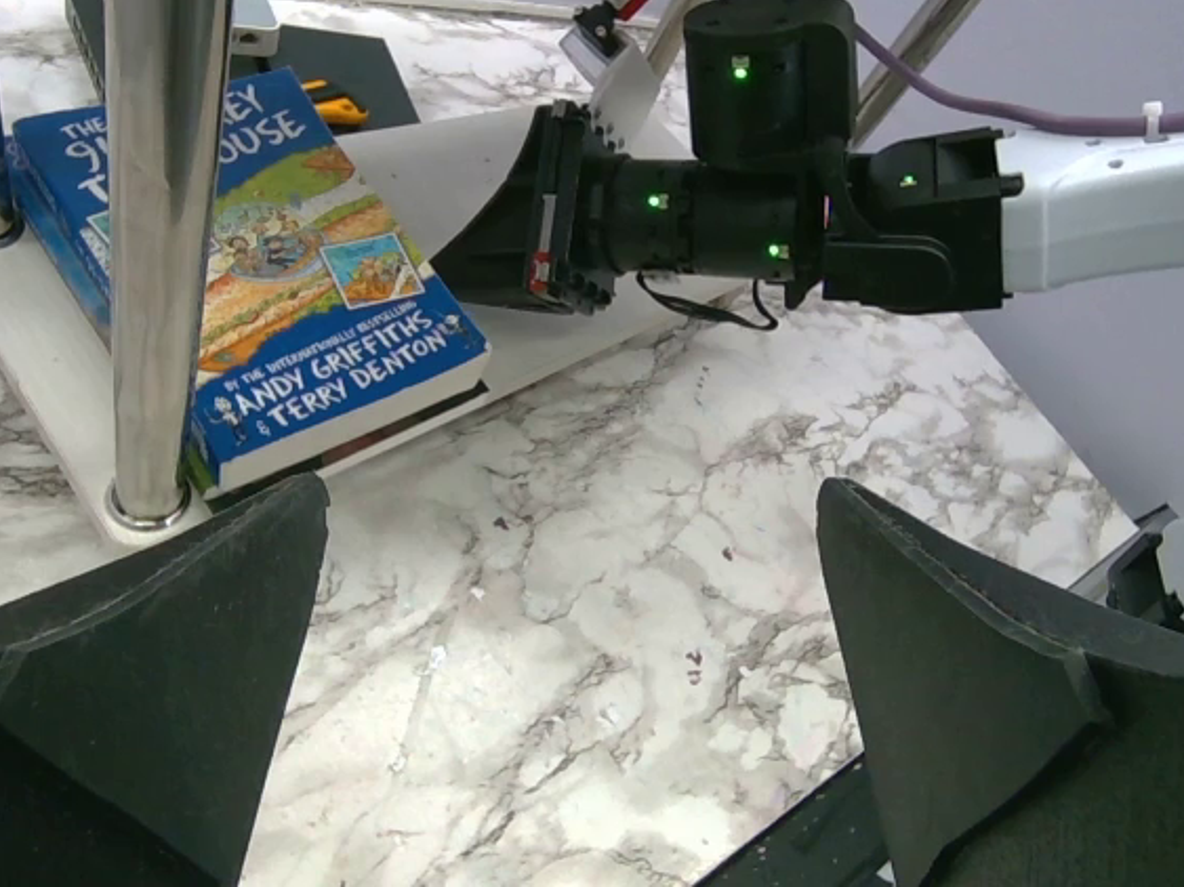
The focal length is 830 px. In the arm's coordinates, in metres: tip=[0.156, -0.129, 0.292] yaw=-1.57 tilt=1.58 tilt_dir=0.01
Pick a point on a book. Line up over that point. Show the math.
Book: at (337, 339)
Going straight down, the gripper lands at: (320, 835)
Error right in the image ≈ -0.049 m, ignoring height (the point only appears right of the landing spot because of the viewpoint)
Error up in the image ≈ 0.170 m
Image right, in the arm's axes = (cos(yaw), sin(yaw)) = (cos(-1.57), sin(-1.57)) = (0.001, -1.000)
Image up, in the arm's axes = (-sin(yaw), cos(yaw)) = (1.000, 0.001)
Move = error right × image right + error up × image up = -0.049 × (0.001, -1.000) + 0.170 × (1.000, 0.001) = (0.170, 0.049) m
Goal = tip + move = (0.156, -0.129) + (0.170, 0.049) = (0.326, -0.080) m
Distance to move = √(0.170² + 0.049²) = 0.177 m
Lined up to begin with (within 0.02 m)? 0.177 ≥ 0.02, so no
